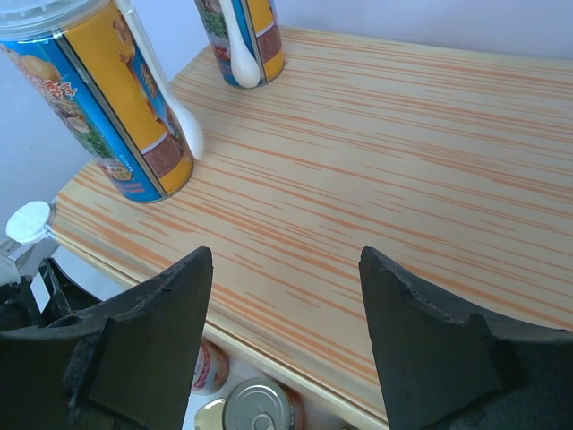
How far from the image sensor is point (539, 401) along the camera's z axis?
49 millimetres

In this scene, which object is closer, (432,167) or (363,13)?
(432,167)

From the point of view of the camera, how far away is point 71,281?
1.329ft

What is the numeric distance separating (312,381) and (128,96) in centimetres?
19.2

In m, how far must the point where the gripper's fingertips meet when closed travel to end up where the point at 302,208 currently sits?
0.100

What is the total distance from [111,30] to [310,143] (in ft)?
0.500

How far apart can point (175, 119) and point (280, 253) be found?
0.125 metres

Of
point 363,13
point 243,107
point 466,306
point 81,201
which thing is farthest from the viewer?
point 363,13

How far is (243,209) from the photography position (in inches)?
10.06

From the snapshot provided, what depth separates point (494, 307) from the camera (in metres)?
0.187

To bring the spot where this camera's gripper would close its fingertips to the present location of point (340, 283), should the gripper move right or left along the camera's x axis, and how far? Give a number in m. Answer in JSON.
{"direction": "right", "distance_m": 0.033}

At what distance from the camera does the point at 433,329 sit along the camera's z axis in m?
0.076

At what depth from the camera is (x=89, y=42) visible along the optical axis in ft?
0.581

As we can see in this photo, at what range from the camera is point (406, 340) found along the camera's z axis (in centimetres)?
9.3

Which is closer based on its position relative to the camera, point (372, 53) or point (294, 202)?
point (294, 202)

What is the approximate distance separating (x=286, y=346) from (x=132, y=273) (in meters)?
0.117

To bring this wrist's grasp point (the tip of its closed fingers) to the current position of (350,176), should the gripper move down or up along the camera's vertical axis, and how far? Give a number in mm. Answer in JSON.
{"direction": "up", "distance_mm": 44}

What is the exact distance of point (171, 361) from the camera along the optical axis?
3.81 inches

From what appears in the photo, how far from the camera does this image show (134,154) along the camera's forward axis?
23.4 cm

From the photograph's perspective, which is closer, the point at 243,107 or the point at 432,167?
the point at 432,167

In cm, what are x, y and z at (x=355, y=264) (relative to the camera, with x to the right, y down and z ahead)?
(4.1, 3.1, 21.5)

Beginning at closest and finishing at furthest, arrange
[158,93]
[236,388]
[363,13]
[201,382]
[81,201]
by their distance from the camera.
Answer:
1. [158,93]
2. [81,201]
3. [236,388]
4. [201,382]
5. [363,13]

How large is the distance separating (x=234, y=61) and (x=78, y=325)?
0.277 meters

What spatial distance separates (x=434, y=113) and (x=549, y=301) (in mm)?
156

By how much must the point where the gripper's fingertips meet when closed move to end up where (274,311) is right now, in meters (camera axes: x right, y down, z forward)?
(-0.007, 0.040, 0.057)

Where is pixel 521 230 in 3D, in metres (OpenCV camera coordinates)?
(0.140, 0.010, 0.208)

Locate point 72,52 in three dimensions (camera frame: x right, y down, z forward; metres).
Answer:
(-0.109, -0.082, 0.175)
